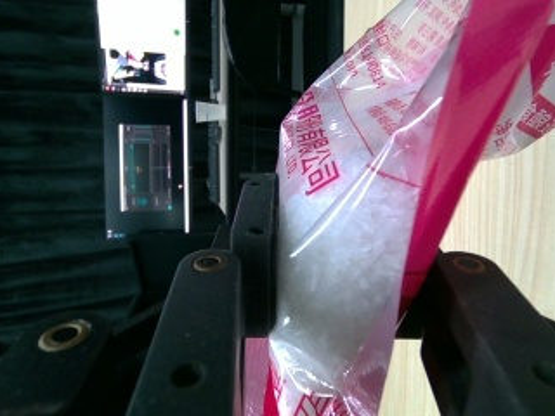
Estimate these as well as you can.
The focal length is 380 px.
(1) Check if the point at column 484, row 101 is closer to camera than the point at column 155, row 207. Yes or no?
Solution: Yes
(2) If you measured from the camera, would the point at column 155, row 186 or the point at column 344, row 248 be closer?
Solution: The point at column 344, row 248
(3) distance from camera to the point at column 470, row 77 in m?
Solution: 0.061m
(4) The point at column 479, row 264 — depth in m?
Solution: 0.076m
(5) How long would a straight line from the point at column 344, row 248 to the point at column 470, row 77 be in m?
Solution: 0.038m
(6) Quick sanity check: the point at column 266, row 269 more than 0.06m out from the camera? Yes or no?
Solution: Yes
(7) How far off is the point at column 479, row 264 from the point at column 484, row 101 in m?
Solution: 0.034m
